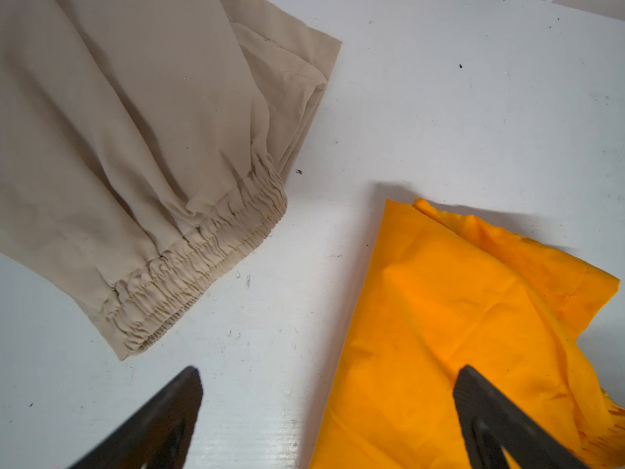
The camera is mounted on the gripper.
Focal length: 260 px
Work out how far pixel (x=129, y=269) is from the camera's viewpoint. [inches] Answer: 7.8 inches
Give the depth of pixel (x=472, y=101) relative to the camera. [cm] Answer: 29.5 centimeters
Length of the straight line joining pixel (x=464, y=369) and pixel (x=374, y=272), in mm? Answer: 133 millimeters
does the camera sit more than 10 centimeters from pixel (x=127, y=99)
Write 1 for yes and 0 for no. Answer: 1
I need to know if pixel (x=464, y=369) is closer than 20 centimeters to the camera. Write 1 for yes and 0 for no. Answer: 1
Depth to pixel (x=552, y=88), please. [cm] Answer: 31.0 centimeters
